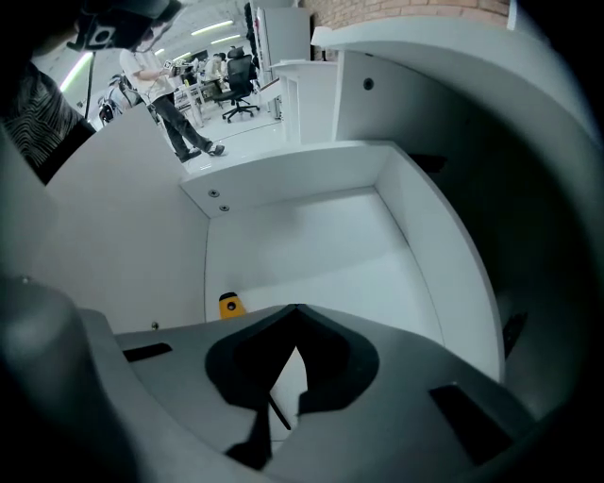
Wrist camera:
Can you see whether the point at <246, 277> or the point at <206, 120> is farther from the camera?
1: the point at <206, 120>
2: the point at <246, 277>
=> 1
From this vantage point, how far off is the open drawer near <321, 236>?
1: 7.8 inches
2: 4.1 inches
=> 1
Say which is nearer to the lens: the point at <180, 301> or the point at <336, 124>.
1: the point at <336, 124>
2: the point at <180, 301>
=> 2
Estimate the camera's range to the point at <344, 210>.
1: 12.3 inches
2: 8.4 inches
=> 2
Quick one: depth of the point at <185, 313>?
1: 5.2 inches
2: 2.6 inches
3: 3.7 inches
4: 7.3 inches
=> 1
